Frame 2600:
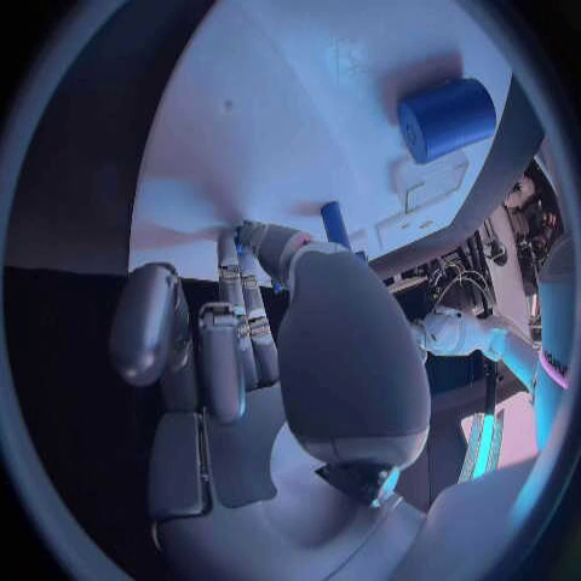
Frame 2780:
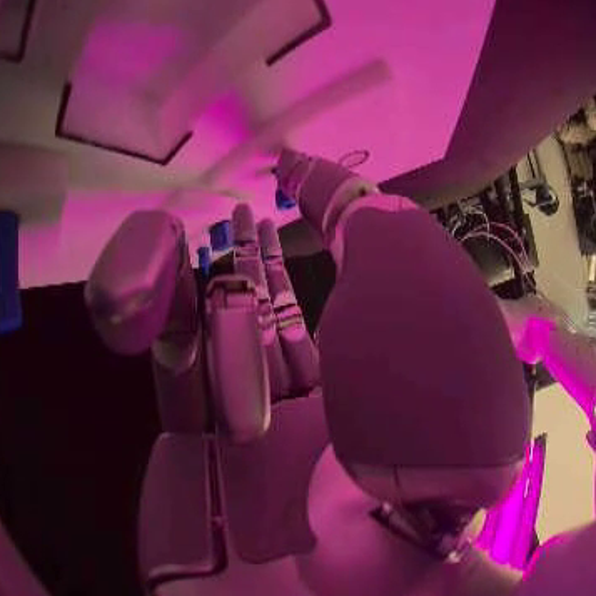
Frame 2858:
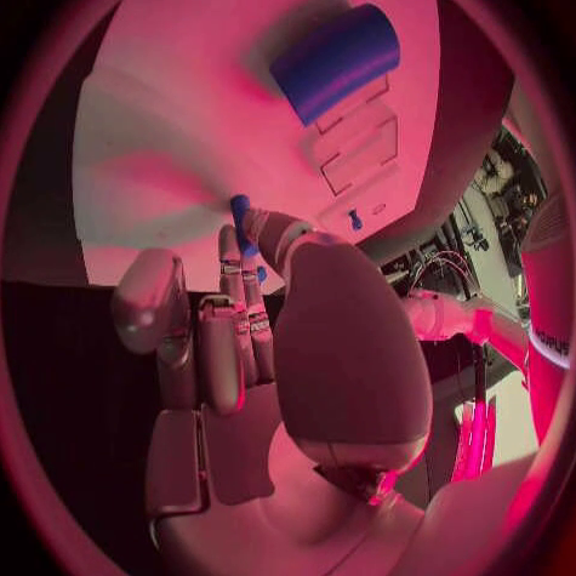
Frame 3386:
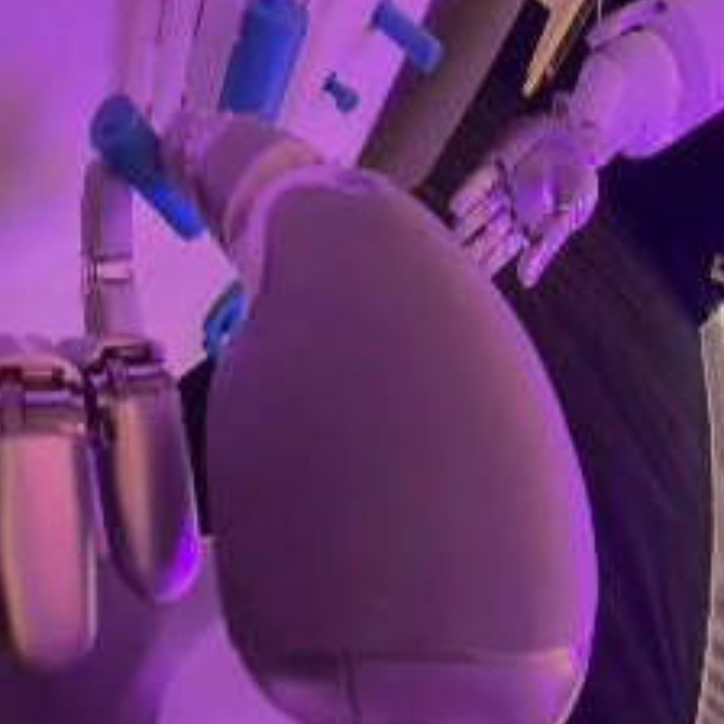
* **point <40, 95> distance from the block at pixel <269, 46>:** 0.085 meters
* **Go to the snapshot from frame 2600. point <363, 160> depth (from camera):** 0.097 meters
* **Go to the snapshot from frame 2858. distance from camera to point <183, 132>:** 0.068 meters
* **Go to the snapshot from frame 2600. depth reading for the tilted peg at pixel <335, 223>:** 0.117 meters
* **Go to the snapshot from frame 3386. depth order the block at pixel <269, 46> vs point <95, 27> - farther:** The block at pixel <269, 46>
